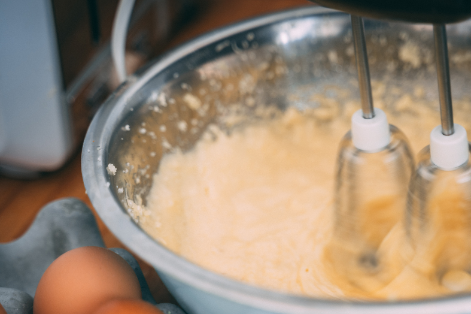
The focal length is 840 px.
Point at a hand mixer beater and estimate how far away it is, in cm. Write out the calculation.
Pixel: (367, 183)
Edge pixels: (362, 21), (362, 287)
Span in the image = 287 − 21 = 266 px
True span ≈ 13.9 cm
Depth = focal length × true span / span in the image = 840 × 13.9 / 266 = 43.9 cm
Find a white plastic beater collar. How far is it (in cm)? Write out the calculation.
Pixel: (449, 148)
Edge pixels: (445, 171), (453, 123)
Span in the image = √((453 − 445)² + (171 − 123)²) = 49 px
True span ≈ 2.2 cm
Depth = focal length × true span / span in the image = 840 × 2.2 / 49 = 37.7 cm
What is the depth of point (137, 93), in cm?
43.7
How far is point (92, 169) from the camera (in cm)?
37.4
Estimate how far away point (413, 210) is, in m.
0.416
